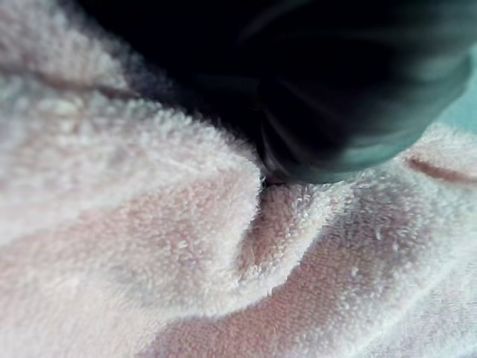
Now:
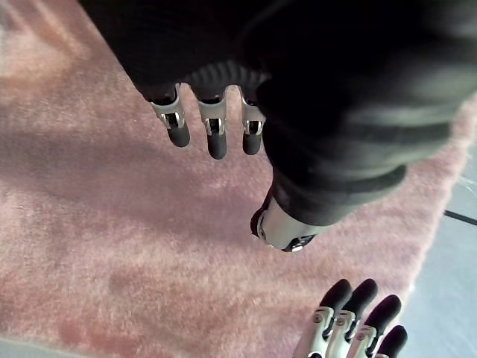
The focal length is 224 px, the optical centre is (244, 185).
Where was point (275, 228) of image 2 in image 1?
moved
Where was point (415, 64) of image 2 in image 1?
on the gripper
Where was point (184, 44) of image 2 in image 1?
on the gripper
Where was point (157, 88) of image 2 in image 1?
on the gripper
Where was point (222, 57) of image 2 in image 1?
on the gripper
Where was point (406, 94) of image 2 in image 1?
on the gripper
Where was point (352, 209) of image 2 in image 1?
moved
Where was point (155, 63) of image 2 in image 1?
on the gripper
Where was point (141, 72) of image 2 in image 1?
on the gripper
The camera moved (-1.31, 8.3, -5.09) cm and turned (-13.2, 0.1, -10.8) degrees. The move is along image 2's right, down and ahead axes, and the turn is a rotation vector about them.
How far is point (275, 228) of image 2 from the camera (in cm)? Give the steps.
Match in image 1: it moved, so can't triangulate
Depth by eye ≈ 11.1 cm
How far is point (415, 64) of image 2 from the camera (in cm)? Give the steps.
Match in image 1: it moves with the camera, so can't triangulate
Depth by eye ≈ 4.2 cm
